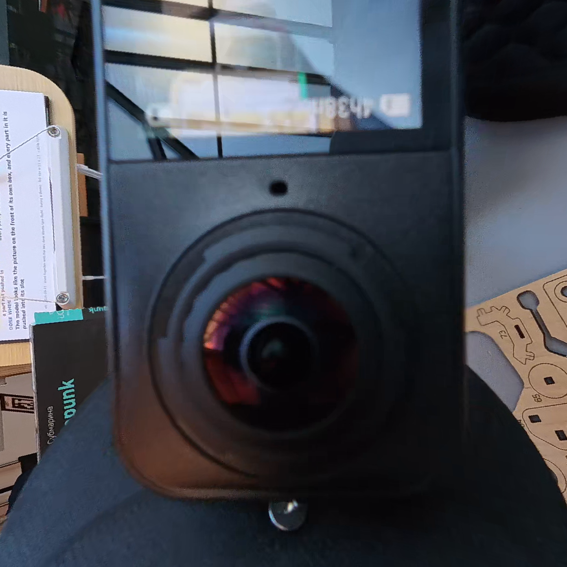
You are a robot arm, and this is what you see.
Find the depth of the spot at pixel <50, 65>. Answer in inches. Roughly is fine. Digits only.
147
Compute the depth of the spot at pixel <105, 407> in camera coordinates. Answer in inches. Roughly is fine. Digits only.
3
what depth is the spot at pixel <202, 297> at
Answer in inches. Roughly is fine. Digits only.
2
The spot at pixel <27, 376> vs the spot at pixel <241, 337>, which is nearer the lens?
spot at pixel <241, 337>
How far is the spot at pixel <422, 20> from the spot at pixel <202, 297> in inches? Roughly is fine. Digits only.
2
